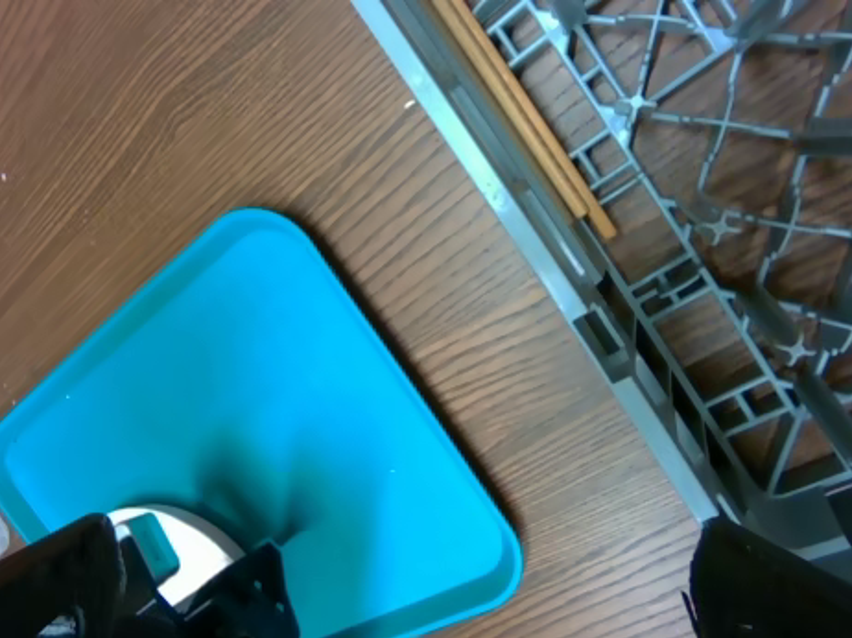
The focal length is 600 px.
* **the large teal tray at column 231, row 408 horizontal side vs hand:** left
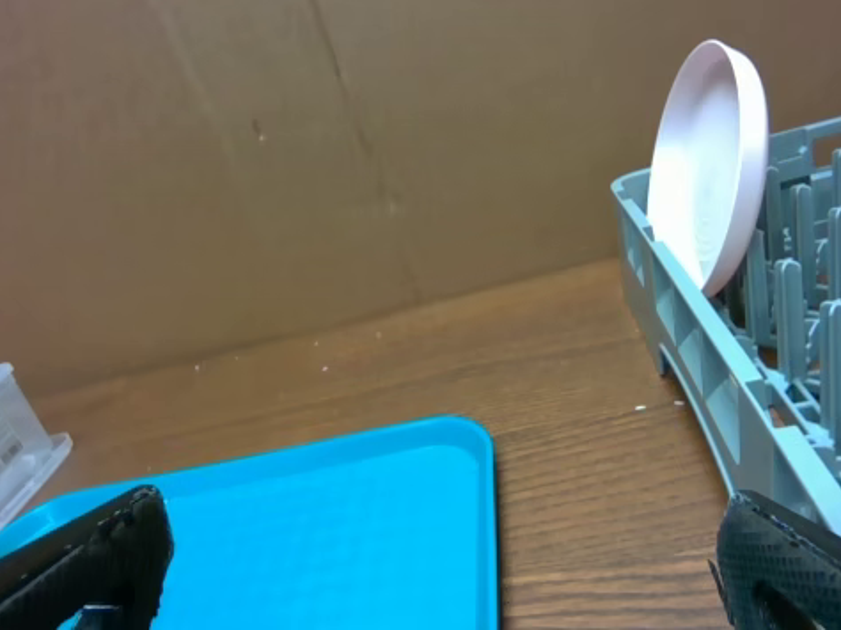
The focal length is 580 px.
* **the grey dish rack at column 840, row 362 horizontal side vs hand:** right
